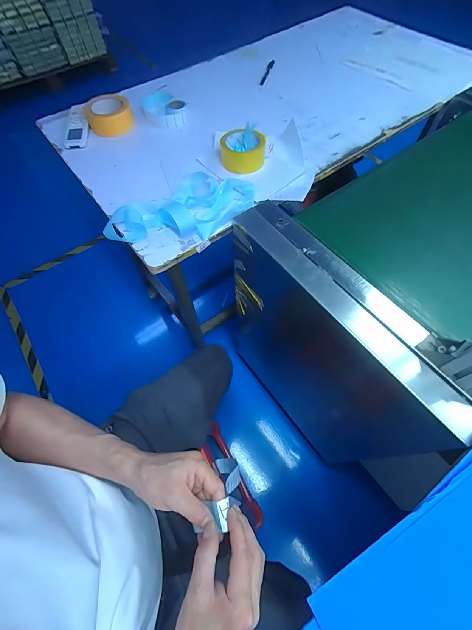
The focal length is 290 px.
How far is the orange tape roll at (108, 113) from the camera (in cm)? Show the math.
Edge pixels: (85, 115), (133, 115)
Physical size ~ 12.4 cm
Size in the image = 133 - 85 = 48 px
Depth = focal length * physical size / size in the image = 290 * 12.4 / 48 = 74.9 cm
